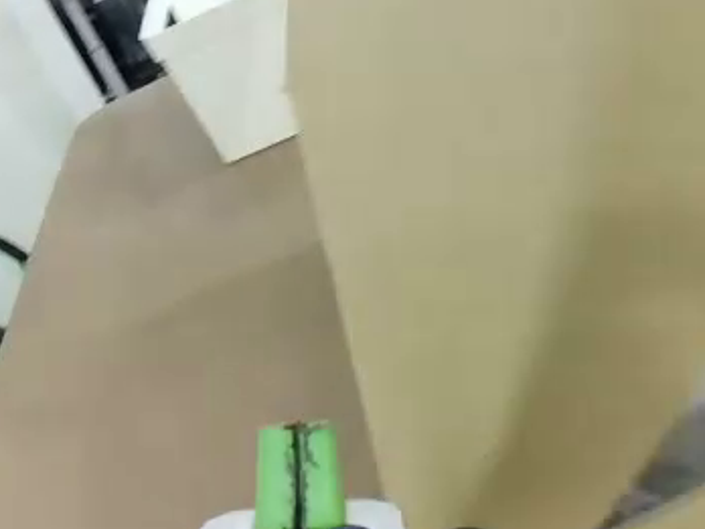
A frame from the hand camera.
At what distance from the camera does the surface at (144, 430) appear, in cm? 44.6
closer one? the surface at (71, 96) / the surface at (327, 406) surface at (327, 406)
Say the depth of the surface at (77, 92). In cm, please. 187.6
